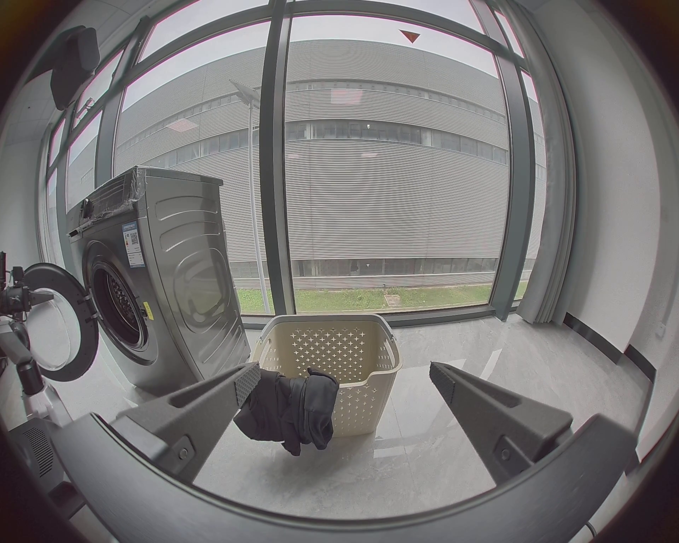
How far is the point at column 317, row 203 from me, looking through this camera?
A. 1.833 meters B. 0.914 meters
B.
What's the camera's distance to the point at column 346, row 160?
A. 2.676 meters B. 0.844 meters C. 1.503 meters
B.
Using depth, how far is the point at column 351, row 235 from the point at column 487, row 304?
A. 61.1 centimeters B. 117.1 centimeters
B.
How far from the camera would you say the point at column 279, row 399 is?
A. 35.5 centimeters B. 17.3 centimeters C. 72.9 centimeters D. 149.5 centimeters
A.
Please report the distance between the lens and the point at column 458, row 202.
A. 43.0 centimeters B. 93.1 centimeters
B.
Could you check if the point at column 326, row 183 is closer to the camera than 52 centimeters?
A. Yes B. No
B.
